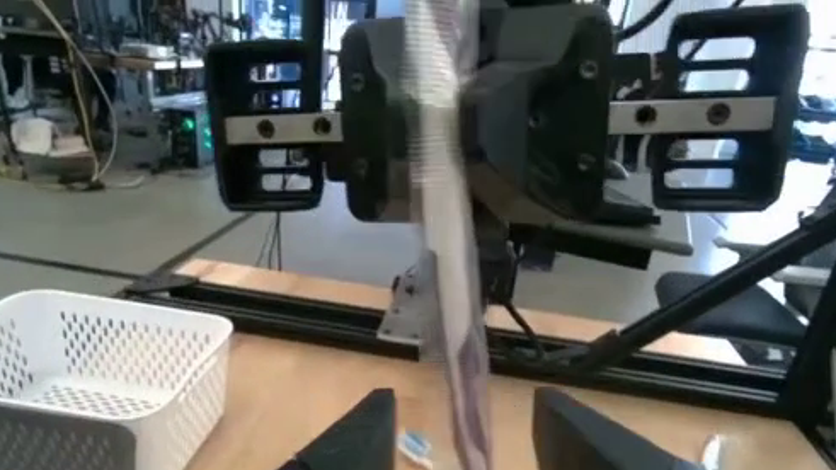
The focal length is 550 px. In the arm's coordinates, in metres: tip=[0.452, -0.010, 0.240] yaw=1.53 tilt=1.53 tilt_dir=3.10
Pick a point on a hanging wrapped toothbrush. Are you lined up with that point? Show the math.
Hanging wrapped toothbrush: at (446, 305)
Where the gripper would land if it went straight down: below the picture
Gap right in the picture ~ -0.005 m
Gap up in the picture ~ 0.014 m
Picture right, in the arm's axes = (cos(yaw), sin(yaw)) = (cos(1.53), sin(1.53)) = (0.041, 0.999)
Picture up, in the arm's axes = (-sin(yaw), cos(yaw)) = (-0.999, 0.041)
Move = gap right * picture right + gap up * picture up = -0.005 * (0.041, 0.999) + 0.014 * (-0.999, 0.041) = (-0.014, -0.004) m
New position = tip + move = (0.452, -0.010) + (-0.014, -0.004) = (0.438, -0.014) m
Distance to move = sqrt((-0.014)**2 + (-0.004)**2) = 0.015 m
Lined up (within 0.02 m)? 0.015 < 0.02, so yes
